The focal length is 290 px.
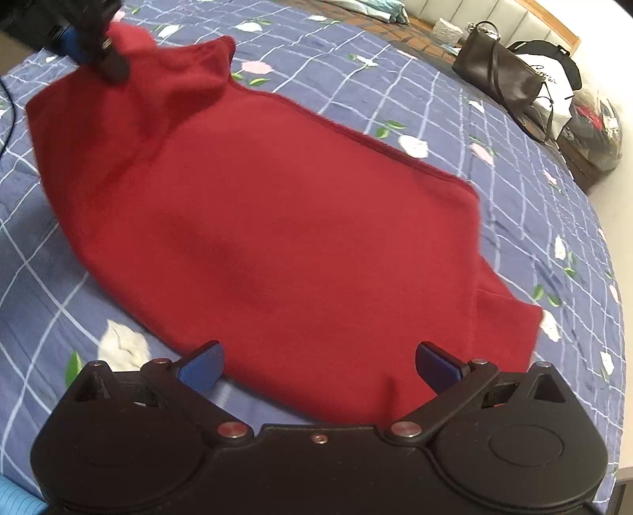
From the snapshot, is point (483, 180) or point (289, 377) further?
point (483, 180)

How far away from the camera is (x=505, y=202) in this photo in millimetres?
370

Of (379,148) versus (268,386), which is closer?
(268,386)

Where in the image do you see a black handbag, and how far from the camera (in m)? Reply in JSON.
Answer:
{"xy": [498, 75], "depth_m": 0.646}

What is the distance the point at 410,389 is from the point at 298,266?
0.118 meters

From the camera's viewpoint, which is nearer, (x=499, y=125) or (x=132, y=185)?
(x=132, y=185)

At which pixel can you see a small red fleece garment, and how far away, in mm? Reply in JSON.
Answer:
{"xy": [276, 221], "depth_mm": 222}

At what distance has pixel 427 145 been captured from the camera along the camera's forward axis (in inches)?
14.36

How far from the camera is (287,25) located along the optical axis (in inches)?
17.89

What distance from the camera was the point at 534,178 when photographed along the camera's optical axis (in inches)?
17.99

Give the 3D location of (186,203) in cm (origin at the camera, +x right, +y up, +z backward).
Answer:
(-10.3, 5.3, -20.5)

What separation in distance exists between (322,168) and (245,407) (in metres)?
0.213

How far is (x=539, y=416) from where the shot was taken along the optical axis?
50 millimetres

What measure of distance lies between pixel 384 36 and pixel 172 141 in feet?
2.924

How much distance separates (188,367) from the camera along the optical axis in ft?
0.307

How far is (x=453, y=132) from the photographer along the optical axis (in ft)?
1.348

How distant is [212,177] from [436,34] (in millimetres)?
1438

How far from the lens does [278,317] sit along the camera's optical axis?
0.190 metres

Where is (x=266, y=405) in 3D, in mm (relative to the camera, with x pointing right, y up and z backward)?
(-35, -85, -174)
